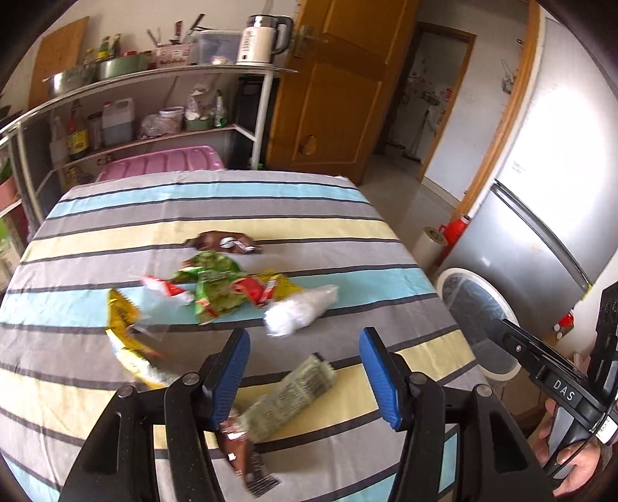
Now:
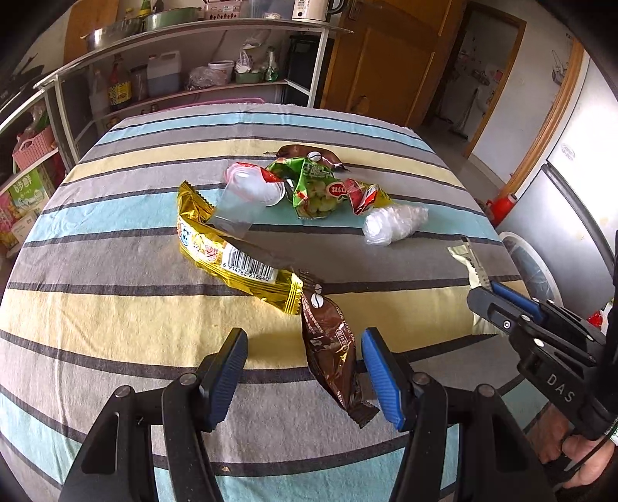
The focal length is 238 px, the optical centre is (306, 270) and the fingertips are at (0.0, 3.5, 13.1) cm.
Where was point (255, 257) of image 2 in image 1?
[165, 369]
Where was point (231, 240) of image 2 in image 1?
[147, 355]
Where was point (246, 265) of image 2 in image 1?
[158, 376]
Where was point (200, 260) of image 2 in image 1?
[128, 368]
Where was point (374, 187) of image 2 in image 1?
[273, 281]
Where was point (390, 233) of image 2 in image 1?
[290, 325]
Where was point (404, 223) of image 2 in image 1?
[304, 314]
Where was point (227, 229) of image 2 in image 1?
[147, 337]
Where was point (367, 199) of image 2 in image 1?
[266, 295]
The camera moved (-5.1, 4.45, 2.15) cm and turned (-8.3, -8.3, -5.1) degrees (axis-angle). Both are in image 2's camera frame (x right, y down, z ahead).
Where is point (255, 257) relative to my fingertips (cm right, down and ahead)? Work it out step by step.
In image 1: (165, 369)
Lens distortion: too large to triangulate
Depth by eye ≈ 12.3 cm
Right of the camera = (x - centre x) * depth / focal length = (255 - 306) * 12.3 / 238 = -2.6 cm
Down from the camera = (y - centre y) * depth / focal length = (257 - 270) * 12.3 / 238 = -0.7 cm
From the fingertips = (right, down, depth) - fingertips = (-2.6, -0.7, 12.3) - (0.0, 3.5, 13.1) = (-2.6, -4.2, -0.8) cm
If I closed now, would that point be between the fingertips? no
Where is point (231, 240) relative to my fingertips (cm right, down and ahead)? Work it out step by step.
In image 1: (147, 355)
Lens distortion: too large to triangulate
Depth by eye ≈ 12.4 cm
Right of the camera ≈ -4.1 cm
Down from the camera ≈ -1.6 cm
From the fingertips = (right, down, depth) - fingertips = (-4.1, -1.6, 12.4) - (0.0, 3.5, 13.1) = (-4.1, -5.1, -0.7) cm
If I closed now, would that point be between the fingertips? no
